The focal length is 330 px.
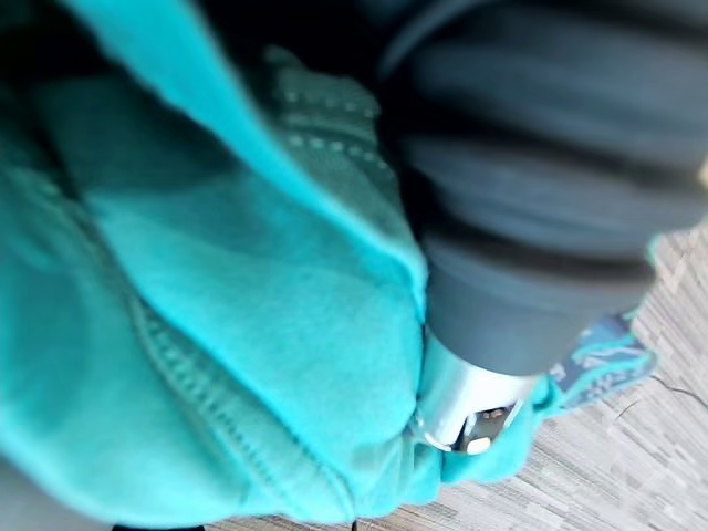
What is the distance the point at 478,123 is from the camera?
0.238 feet

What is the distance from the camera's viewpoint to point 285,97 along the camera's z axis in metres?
0.07

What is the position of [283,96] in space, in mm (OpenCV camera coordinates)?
(-18, -40, 75)

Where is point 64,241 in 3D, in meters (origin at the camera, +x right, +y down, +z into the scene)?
(-0.074, -0.009, 0.083)

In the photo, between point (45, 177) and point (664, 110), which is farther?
point (45, 177)

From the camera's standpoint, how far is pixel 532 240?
7.8 cm

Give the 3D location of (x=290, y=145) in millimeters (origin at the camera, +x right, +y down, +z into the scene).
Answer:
(-15, -27, 68)

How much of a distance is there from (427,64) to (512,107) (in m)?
0.02

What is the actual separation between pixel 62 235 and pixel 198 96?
51 millimetres

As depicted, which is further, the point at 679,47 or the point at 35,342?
the point at 35,342

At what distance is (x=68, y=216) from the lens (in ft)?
0.27

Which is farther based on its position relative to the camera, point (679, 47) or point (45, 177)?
point (45, 177)

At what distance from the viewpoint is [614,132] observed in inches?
2.58

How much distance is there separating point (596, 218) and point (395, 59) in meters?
0.06

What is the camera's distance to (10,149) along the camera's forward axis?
0.236 ft

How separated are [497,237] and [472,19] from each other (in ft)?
0.14

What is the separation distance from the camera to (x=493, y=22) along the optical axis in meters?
0.06

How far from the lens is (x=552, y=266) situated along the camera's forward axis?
76mm

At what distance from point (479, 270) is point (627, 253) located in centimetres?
3.6

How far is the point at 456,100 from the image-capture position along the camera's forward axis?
0.07m

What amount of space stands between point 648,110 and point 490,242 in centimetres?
3.6
